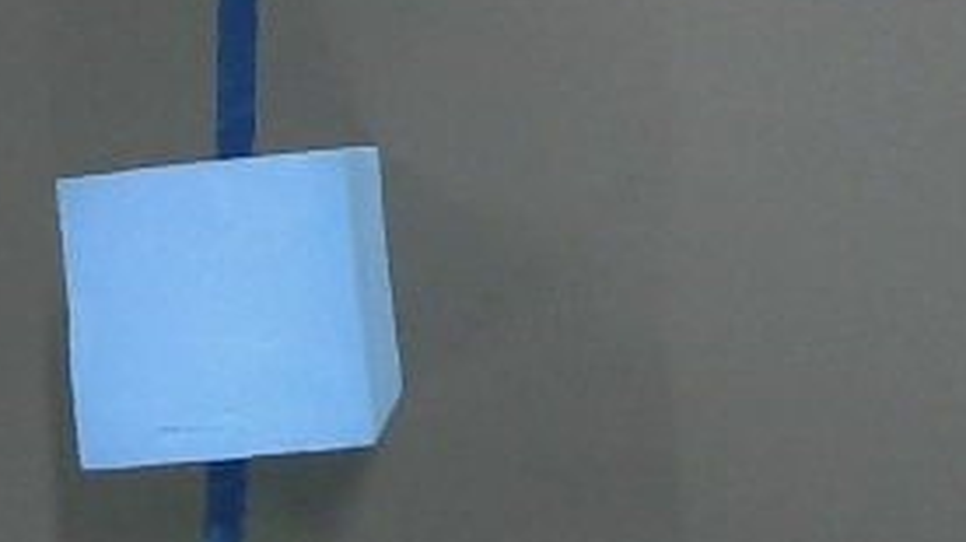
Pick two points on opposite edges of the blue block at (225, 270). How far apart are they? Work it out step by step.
Real span ≈ 6.1 cm
Opposite edges: (215, 161), (243, 457)
Apparent span = √((243 − 215)² + (457 − 161)²) = 297 px
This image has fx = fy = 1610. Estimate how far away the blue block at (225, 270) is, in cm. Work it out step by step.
Depth = focal length × real span / apparent span = 1610 × 6.1 / 297 = 33.1 cm
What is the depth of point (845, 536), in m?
0.381
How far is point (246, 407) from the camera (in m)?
0.331
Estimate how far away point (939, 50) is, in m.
0.382
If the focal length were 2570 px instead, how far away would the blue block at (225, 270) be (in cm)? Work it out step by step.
Depth = focal length × real span / apparent span = 2570 × 6.1 / 297 = 52.8 cm
